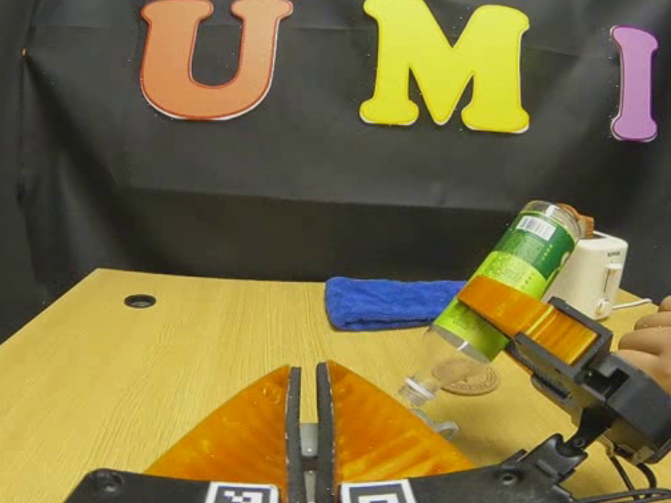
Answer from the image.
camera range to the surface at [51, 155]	0.71 meters
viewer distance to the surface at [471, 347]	0.28 meters
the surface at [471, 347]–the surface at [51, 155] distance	0.86 meters
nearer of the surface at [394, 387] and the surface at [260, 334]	the surface at [394, 387]
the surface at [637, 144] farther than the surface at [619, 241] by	0.14 meters
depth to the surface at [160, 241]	0.77 meters
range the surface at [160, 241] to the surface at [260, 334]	0.34 meters
